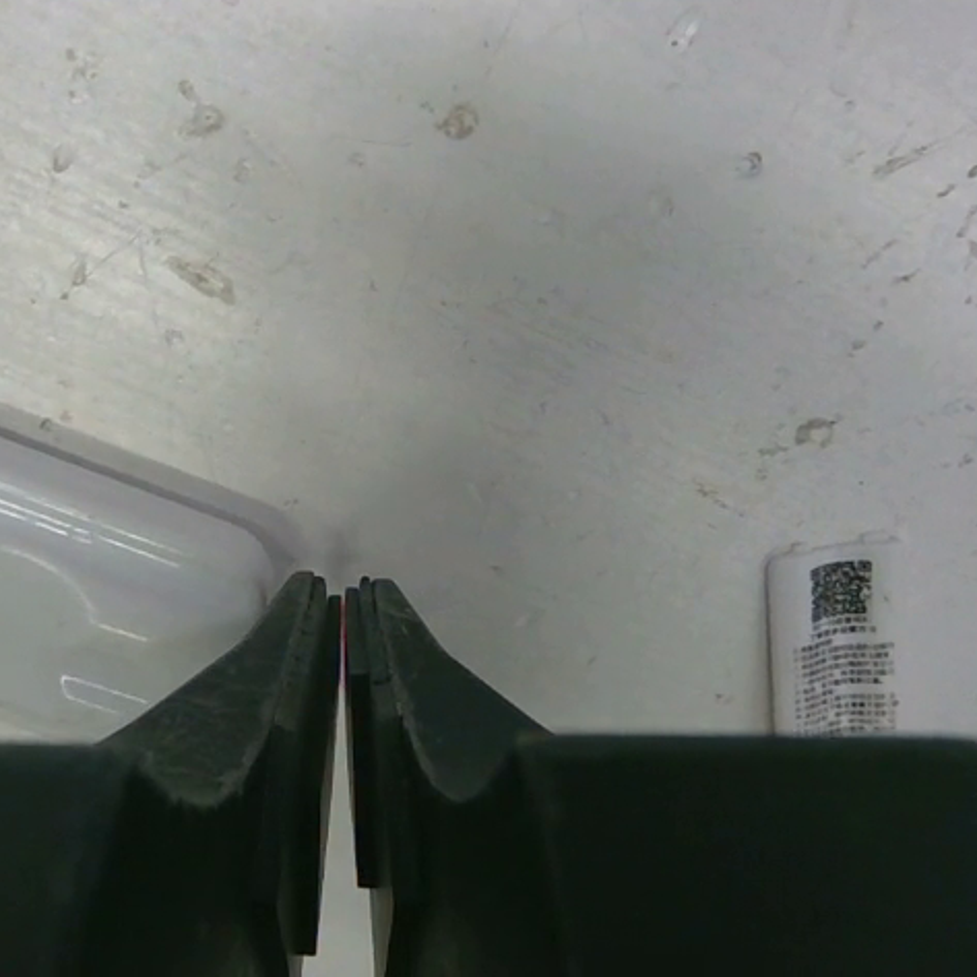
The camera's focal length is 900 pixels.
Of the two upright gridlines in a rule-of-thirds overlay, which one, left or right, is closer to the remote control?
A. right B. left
B
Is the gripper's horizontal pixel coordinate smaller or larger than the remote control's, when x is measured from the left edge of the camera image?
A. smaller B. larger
B
